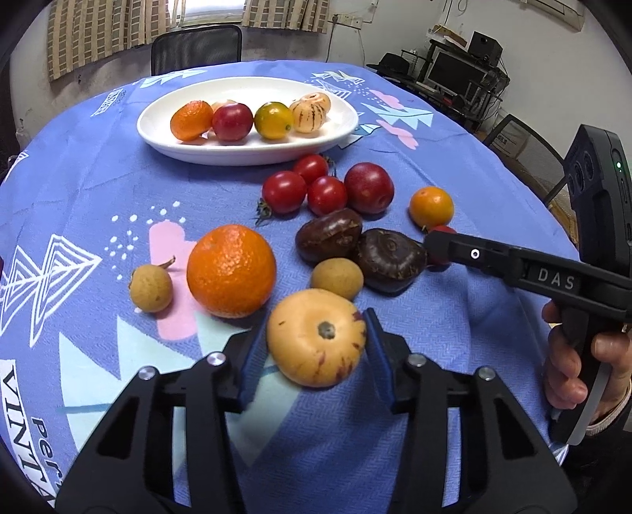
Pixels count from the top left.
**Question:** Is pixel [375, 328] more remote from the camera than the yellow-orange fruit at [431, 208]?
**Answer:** Nope.

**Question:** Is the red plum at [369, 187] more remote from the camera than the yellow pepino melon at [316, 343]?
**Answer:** Yep.

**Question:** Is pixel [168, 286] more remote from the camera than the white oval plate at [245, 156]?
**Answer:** Nope.

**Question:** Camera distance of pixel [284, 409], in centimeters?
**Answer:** 9.3 cm.

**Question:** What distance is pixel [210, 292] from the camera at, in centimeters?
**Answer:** 9.7 cm.

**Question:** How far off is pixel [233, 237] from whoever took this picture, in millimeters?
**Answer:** 108 mm.

